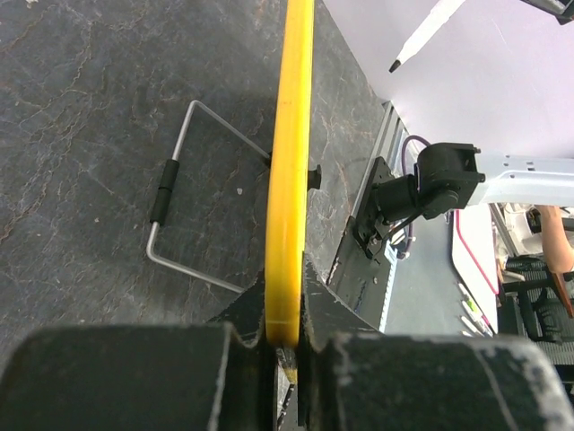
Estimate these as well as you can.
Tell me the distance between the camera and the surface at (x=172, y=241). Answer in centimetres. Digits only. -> 26.9
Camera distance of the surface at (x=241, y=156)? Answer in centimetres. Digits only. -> 35.3
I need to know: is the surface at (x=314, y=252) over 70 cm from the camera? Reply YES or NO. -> NO
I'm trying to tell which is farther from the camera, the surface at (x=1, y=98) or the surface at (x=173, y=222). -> surface at (x=173, y=222)
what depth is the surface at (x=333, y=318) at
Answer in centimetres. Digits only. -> 8.2
